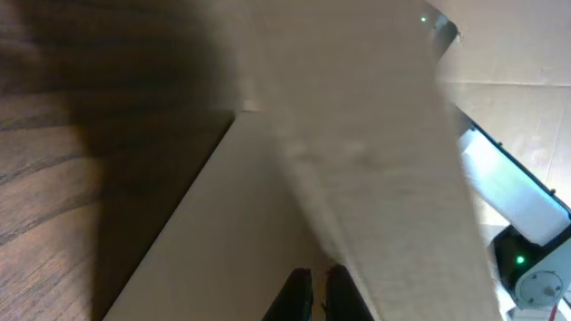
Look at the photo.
Query: In terms of distance to the camera, which is greater: the surface at [552, 258] or the surface at [554, 105]?
Result: The surface at [554, 105]
Query: Where along the depth axis is the surface at [134, 273], counting from the camera?
Result: 14.9cm
Query: Could you tell me how far apart the surface at [552, 258] and the surface at [470, 130] really are?
Result: 19.8cm
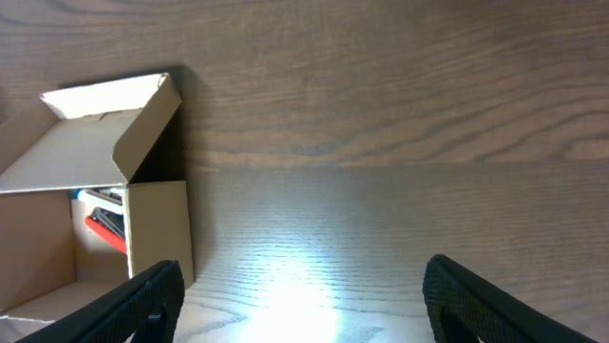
Query: In terms of distance to the camera, which is greater: the surface at [221, 255] or the surface at [483, 130]?
Result: The surface at [221, 255]
Query: Where along the depth axis is the surface at [215, 74], counting from the camera?
Result: 37.3cm
Query: Could you tell me how far apart the surface at [170, 115] and the surface at [215, 74] really are?
Result: 7.3cm
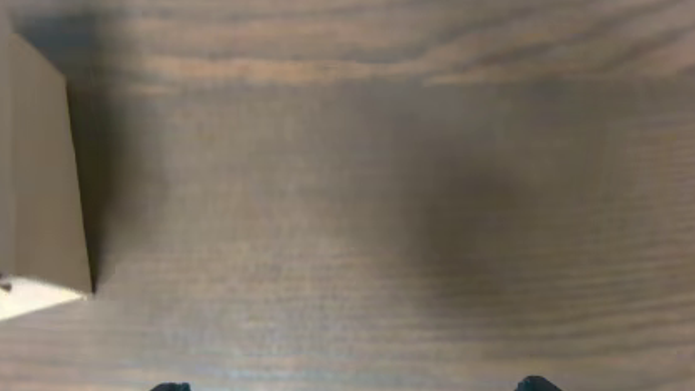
Query: Where along the depth axis is the surface at [269, 203], counting from the camera?
Result: 28.9cm
Query: Could you tell me how far apart the surface at [400, 107] and the surface at [655, 147] really are?
Result: 13.7cm
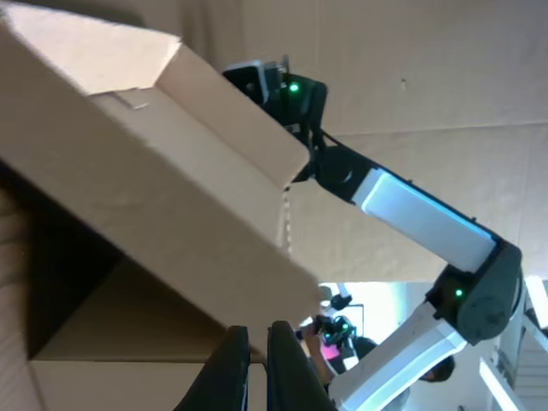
Query: Where along the depth axis is the surface at [547, 377], counting from the camera?
Result: 350.1cm
Query: Could you tell me how far apart the surface at [472, 387] and the surface at [547, 377] really are?
Result: 67.6cm
